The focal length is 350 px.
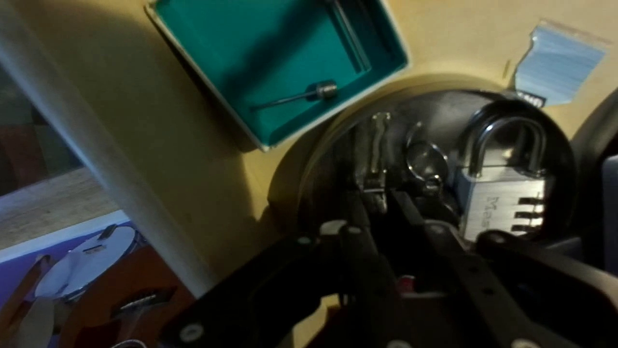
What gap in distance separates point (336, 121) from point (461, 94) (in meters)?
0.05

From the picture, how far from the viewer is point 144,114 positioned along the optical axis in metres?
0.11

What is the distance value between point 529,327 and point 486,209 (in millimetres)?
100

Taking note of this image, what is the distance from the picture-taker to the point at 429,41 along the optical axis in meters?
0.14

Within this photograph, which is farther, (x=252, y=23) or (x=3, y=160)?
(x=3, y=160)

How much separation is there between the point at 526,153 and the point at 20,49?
18.1 centimetres

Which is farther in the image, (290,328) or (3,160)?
(3,160)

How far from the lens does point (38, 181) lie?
139.7 cm

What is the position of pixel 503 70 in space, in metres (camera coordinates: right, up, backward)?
(0.081, 0.044, -0.148)

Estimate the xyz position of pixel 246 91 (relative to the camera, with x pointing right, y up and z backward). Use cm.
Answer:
(-2.7, 3.6, -15.0)

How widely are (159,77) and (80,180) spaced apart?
1.53 metres

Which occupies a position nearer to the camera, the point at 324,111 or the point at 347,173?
the point at 324,111

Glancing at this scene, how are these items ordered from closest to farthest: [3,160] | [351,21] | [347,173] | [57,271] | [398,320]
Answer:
[398,320], [351,21], [347,173], [57,271], [3,160]

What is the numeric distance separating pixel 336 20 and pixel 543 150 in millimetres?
106

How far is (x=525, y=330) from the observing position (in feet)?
0.24

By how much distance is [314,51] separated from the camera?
141 mm

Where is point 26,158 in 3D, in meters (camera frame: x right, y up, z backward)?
(-1.071, 0.068, -1.335)

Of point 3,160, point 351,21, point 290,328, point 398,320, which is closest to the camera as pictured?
point 398,320

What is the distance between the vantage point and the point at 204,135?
138mm

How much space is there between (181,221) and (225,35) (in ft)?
0.24

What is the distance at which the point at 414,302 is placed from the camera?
0.09 m

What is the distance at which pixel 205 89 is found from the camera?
14.8 centimetres

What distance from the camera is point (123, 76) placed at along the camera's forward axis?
0.335 ft
